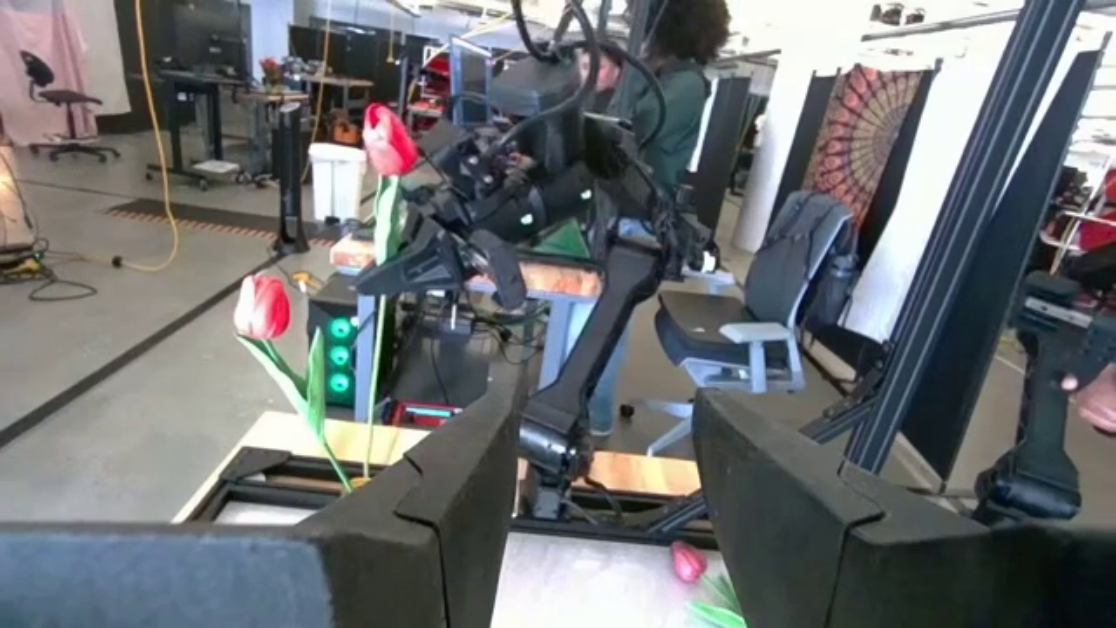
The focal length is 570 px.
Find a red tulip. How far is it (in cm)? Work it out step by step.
Position in the image: (262, 316)
Edges: (262, 276), (262, 339)
Apparent size = 339 - 276 = 63 px
True size ≈ 4.5 cm
Depth = focal length × true size / apparent size = 570 × 4.5 / 63 = 40.7 cm
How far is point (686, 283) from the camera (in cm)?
271.2
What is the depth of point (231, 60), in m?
4.850
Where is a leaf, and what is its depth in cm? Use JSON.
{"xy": [292, 391], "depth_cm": 43.7}
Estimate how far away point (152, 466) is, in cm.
186.6
